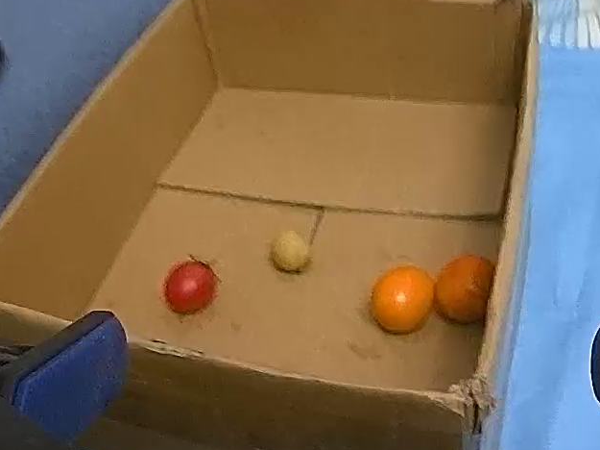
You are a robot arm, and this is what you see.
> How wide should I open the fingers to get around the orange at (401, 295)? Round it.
About 4 centimeters.
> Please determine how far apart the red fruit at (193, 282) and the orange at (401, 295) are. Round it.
Straight line: 13 centimeters.
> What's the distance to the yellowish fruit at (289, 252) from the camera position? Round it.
Somewhere near 46 centimeters.
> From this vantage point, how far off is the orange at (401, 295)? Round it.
The depth is 41 centimeters.
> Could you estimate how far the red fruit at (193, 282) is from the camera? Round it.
Roughly 44 centimeters from the viewpoint.
